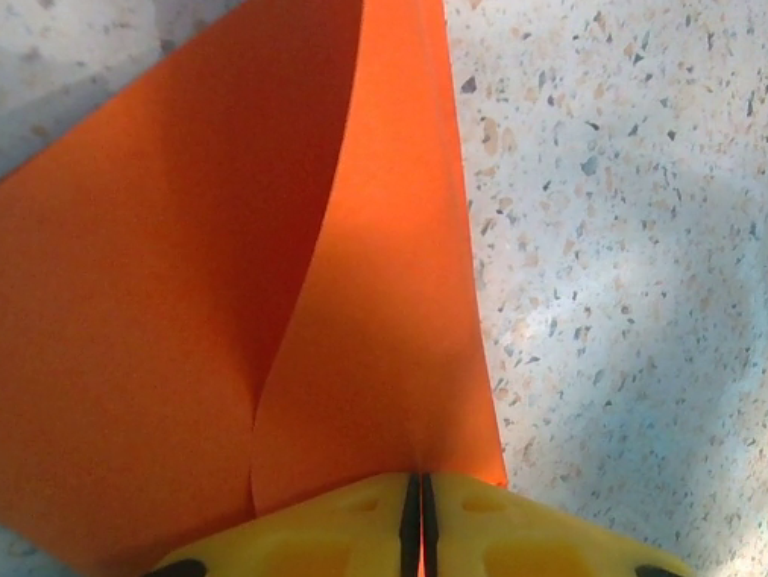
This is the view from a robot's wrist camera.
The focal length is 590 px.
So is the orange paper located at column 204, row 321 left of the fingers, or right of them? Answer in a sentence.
With respect to the fingers, the orange paper located at column 204, row 321 is located on the left.
